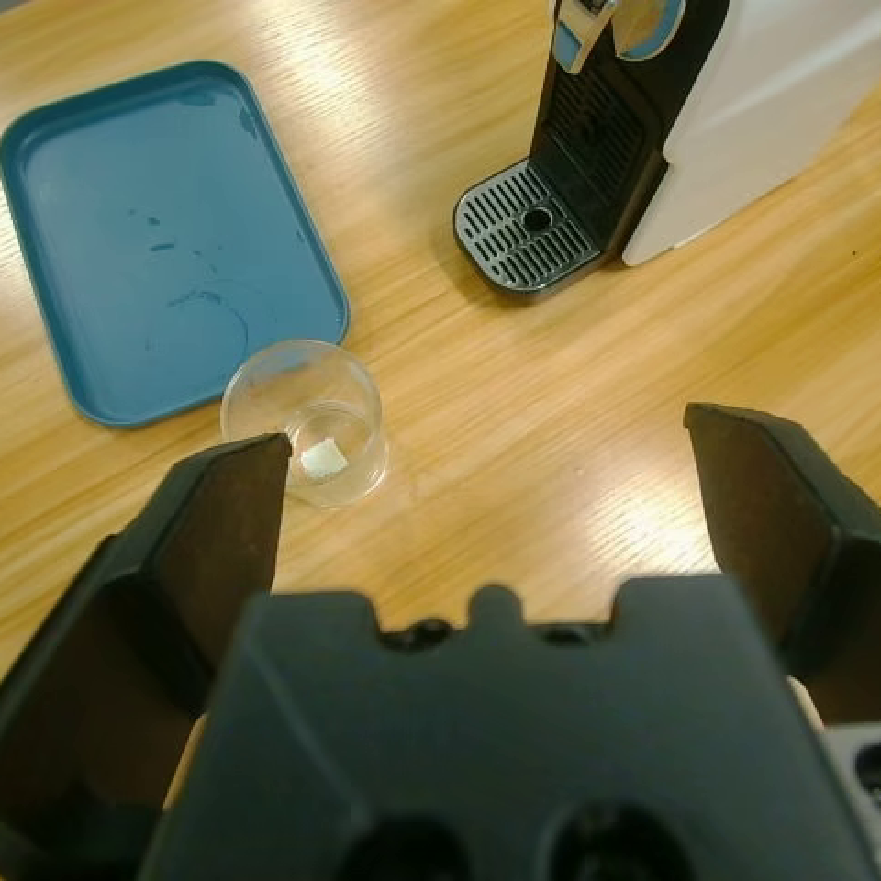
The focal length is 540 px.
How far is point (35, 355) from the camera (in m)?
0.33
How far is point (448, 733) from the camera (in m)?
0.05
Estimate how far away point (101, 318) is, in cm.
33.8
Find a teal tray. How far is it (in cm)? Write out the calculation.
Pixel: (156, 230)
Edge pixels: (34, 286), (300, 193)
Size in pixels = sqrt((300 - 34)^2 + (286 - 193)^2) = 282 px
Physical size: about 17.4 cm
Depth = focal length * physical size / size in pixels = 540 * 17.4 / 282 = 33.3 cm
